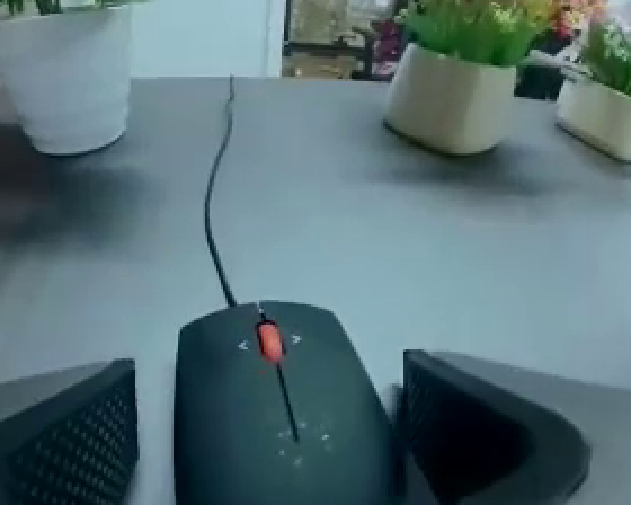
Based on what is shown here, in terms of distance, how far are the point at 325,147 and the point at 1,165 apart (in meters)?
0.273

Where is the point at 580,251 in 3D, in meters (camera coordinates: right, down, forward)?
(0.193, 0.005, 0.223)

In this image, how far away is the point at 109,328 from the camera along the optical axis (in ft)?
0.429

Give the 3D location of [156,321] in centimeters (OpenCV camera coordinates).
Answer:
(-6.8, 3.2, 13.9)

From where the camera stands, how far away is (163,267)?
16.0cm

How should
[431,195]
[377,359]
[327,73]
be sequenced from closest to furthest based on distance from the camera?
[377,359]
[431,195]
[327,73]

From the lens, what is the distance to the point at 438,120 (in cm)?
30.0

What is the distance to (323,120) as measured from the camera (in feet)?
1.080

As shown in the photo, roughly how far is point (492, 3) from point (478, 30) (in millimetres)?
28

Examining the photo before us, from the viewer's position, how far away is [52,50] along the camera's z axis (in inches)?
6.14

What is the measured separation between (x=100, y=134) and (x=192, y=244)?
14.1 centimetres

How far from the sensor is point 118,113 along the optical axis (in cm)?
22.7

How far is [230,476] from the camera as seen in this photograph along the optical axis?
6.8 centimetres

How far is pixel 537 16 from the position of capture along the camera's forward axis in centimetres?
23.2

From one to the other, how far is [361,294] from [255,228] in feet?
0.230

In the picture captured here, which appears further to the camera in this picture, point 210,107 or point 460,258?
point 210,107

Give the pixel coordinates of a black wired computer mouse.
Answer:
[285, 465]

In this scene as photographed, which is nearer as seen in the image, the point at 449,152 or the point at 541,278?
the point at 541,278
